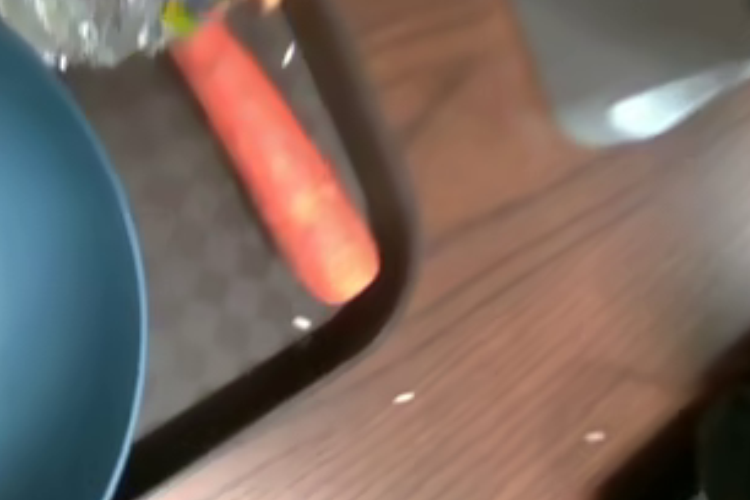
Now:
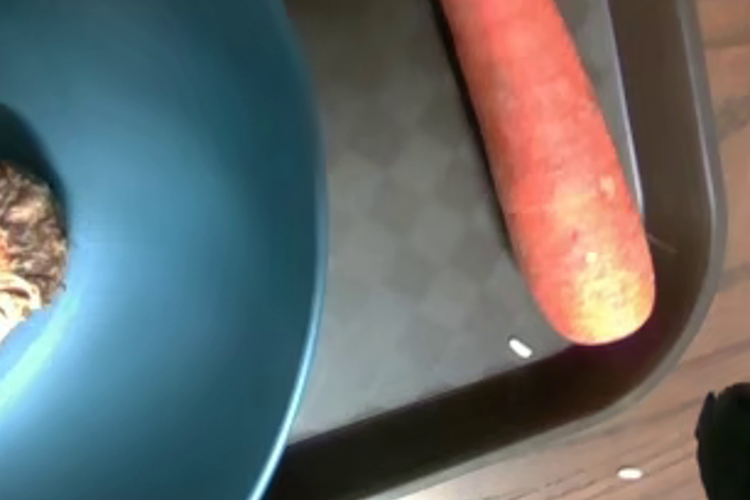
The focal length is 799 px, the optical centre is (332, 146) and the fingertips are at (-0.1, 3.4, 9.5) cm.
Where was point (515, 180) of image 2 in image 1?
[266, 200]
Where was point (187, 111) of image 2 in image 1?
[28, 195]
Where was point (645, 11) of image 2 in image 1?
[333, 73]
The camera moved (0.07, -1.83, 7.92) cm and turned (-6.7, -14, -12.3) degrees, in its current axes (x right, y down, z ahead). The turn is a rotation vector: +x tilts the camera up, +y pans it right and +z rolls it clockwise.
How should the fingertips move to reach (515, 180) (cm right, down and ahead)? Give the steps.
In image 1: (266, 200)
Lens distortion: small
With the camera's turn undone = (266, 200) rotated by (6.7, 14, 12.3) degrees = (461, 112)
Shift in y = 112 − 180 = -68 px
Pixels from centre = 112 − 146 = -34 px
Depth = (focal length × move down − pixels from centre × move ahead) ÷ shift = (799 × (-1.83) − (-34) × 7.92) ÷ (-68) = (-1462.17 − (-269.28)) ÷ (-68) = -1192.89 ÷ (-68) = 17.5 cm
Right of the camera = (x − centre x) × depth ÷ focal length = (515 − 332) × 17.5 ÷ 799 = 4.0 cm
Down from the camera = (y − centre y) × depth ÷ focal length = (180 − 146) × 17.5 ÷ 799 = 0.7 cm
From the fingertips = (right, down, depth) − fingertips = (4.0, 0.7, 17.5) − (-0.1, 3.4, 9.5) = (4.1, -2.7, 8.0) cm
Between the fingers? no
